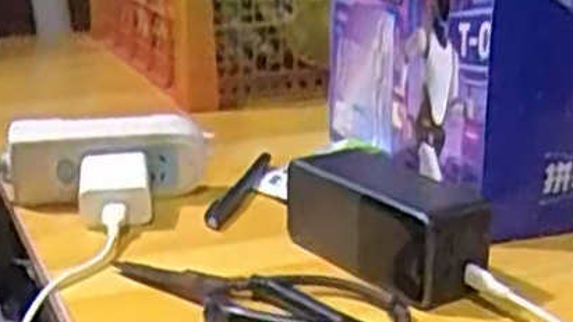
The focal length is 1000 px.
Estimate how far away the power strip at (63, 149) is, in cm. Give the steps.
Endpoints: (5, 163), (208, 156)
Actual span ≈ 13.4 cm
Span in pixels = sqrt((208 - 5)^2 + (163 - 156)^2) = 203 px
Depth = focal length * actual span / span in pixels = 1000 * 13.4 / 203 = 66.0 cm
